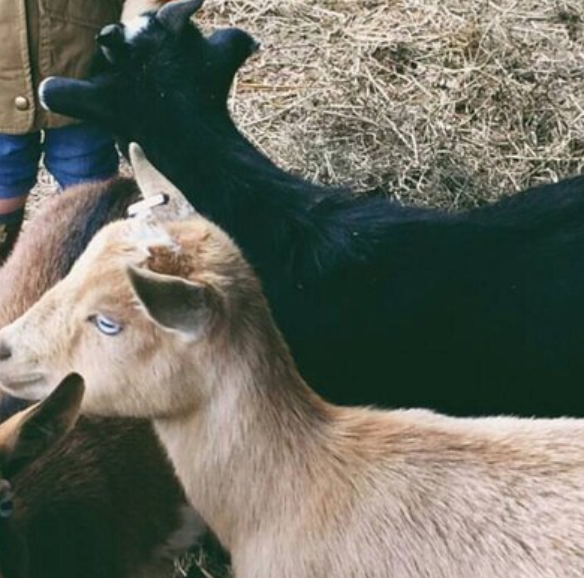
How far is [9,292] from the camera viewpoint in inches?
140

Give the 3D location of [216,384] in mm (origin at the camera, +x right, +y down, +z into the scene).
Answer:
(-158, 200, 2709)

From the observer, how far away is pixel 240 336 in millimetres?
2673

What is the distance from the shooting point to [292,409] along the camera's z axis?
9.16ft

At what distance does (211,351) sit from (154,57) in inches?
44.1

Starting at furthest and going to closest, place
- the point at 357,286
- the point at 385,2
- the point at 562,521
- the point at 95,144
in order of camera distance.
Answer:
the point at 385,2 > the point at 95,144 > the point at 357,286 > the point at 562,521

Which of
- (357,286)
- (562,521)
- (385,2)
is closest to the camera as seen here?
(562,521)

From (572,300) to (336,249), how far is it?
64 centimetres

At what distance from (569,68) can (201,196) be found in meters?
2.29

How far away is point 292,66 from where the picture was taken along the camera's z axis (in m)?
5.25

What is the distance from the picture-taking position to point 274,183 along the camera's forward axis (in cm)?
342

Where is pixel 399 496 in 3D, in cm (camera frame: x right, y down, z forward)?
(23, 44, 271)

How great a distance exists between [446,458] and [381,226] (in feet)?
2.92

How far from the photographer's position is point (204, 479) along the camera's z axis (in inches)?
112

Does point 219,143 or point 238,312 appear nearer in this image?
point 238,312

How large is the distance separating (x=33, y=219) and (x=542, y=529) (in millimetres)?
1907

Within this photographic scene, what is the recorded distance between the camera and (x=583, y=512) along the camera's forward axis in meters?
2.53

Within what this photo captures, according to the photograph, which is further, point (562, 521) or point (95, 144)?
point (95, 144)

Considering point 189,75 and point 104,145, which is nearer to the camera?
point 189,75

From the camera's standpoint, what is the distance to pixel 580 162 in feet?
15.5

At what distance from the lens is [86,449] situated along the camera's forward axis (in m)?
3.36

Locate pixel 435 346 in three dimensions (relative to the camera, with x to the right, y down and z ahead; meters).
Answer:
(0.39, 0.16, 3.42)

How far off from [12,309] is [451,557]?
147 cm
